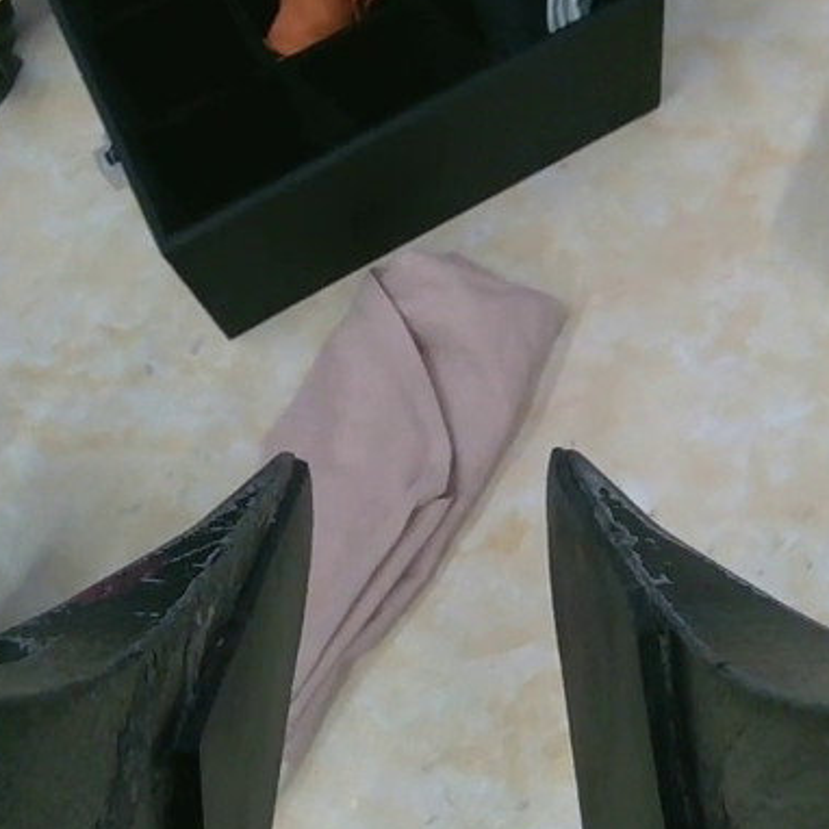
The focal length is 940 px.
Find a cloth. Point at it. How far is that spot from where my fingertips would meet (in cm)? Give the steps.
Where the fingertips would meet: at (429, 472), depth ≈ 14.9 cm
Cloth: at (398, 422), depth ≈ 40.8 cm
Ahead = object depth - fingertip depth = 40.8 - 14.9 = 25.9 cm
Right of the fingertips ≈ -2.0 cm
Down from the fingertips ≈ 1.4 cm
Distance = sqrt(ahead^2 + right^2 + down^2) = sqrt(25.9^2 + (-2.0)^2 + 1.4^2) = 26.0 cm
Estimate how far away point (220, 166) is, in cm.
44.1
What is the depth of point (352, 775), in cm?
34.4
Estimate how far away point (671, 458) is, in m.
0.381
